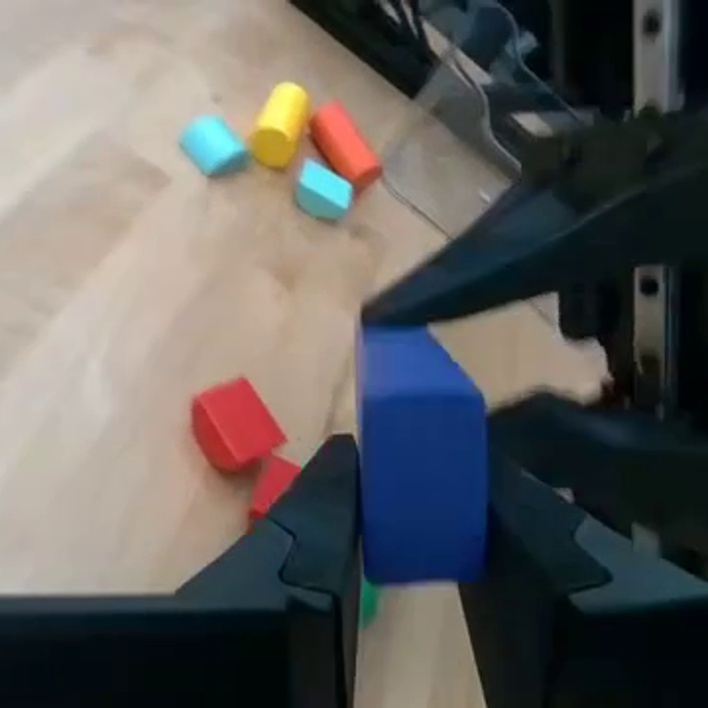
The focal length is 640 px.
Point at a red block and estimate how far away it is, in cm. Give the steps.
Location: (238, 433)
Edge pixels: (207, 389), (254, 459)
Span in the image = √((254 - 207)² + (459 - 389)²) = 84 px
Actual span ≈ 3.8 cm
Depth = focal length · actual span / span in the image = 640 · 3.8 / 84 = 29.0 cm
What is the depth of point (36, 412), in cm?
25.9
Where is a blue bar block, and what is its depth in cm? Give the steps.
Location: (217, 150)
Edge pixels: (193, 124), (233, 170)
Span in the image = √((233 - 193)² + (170 - 124)²) = 61 px
Actual span ≈ 3.5 cm
Depth = focal length · actual span / span in the image = 640 · 3.5 / 61 = 36.7 cm
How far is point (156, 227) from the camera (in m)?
0.344
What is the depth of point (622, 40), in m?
0.166
